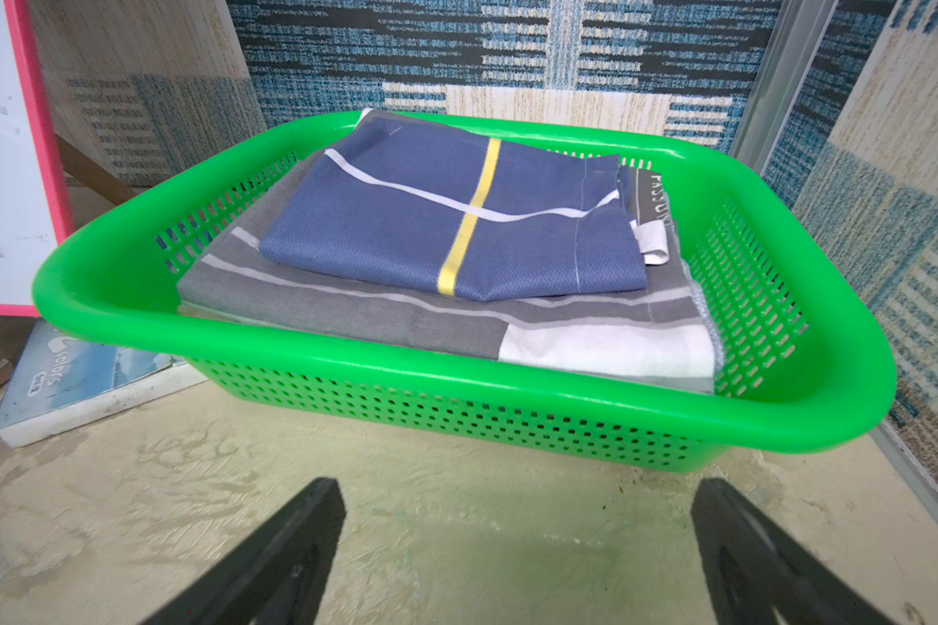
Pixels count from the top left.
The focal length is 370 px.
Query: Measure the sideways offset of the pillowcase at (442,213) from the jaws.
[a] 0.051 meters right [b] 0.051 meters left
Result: [b] 0.051 meters left
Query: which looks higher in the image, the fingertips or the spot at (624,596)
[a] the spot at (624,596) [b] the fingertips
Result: [b] the fingertips
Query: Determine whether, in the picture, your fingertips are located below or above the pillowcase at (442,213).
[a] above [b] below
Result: [b] below
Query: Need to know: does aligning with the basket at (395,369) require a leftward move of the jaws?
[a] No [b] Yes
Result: [b] Yes
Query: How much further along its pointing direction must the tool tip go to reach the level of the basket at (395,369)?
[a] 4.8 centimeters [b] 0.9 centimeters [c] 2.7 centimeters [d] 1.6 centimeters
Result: [a] 4.8 centimeters
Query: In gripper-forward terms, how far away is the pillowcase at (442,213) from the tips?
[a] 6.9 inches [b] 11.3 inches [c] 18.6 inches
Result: [a] 6.9 inches
